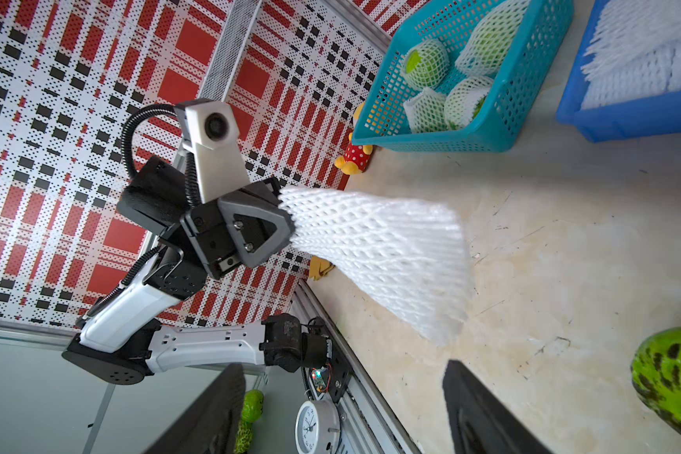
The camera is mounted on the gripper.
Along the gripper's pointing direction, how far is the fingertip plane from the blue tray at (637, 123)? Looks like 19.3 cm.
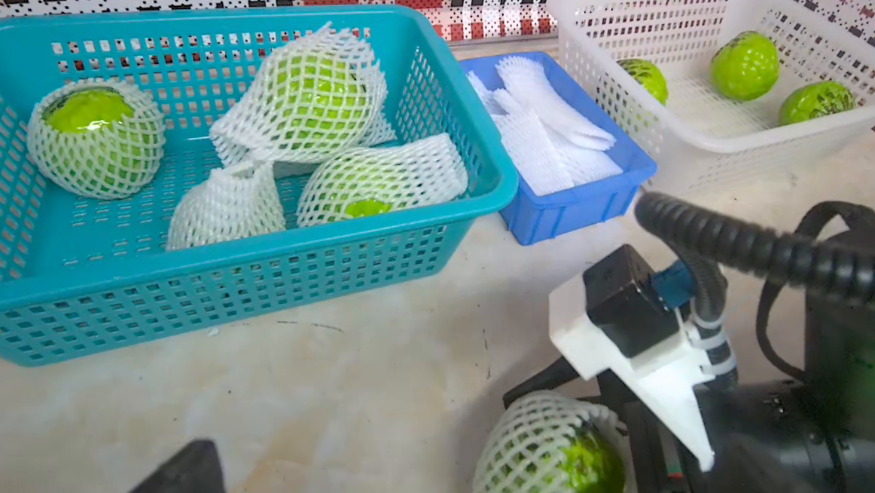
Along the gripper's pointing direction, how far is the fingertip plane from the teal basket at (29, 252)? Looks like 22.9 cm.
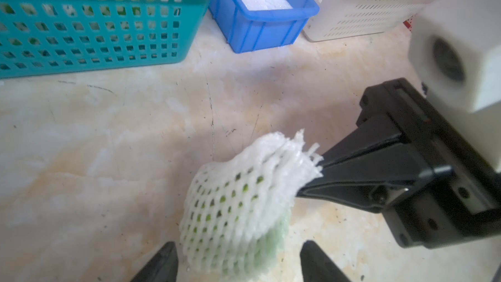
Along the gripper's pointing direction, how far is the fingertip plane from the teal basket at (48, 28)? Looks like 9.3 cm.
